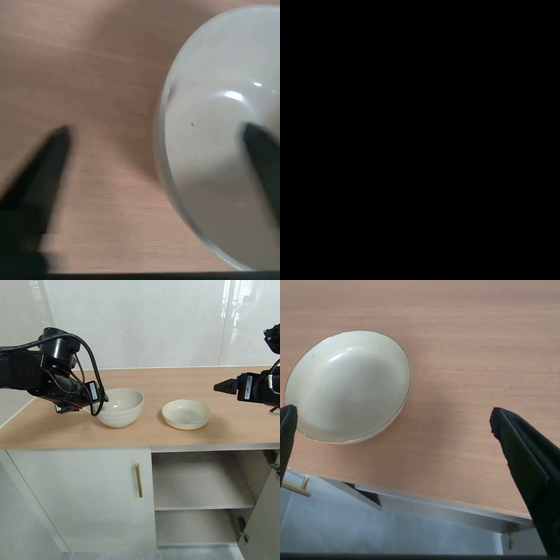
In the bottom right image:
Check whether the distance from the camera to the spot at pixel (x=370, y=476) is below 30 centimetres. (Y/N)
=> Y
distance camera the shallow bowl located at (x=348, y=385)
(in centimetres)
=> 28.5 centimetres
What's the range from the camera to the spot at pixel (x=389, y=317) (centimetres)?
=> 33.6 centimetres
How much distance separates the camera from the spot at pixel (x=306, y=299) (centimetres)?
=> 37.2 centimetres
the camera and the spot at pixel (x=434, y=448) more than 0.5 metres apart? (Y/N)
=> N
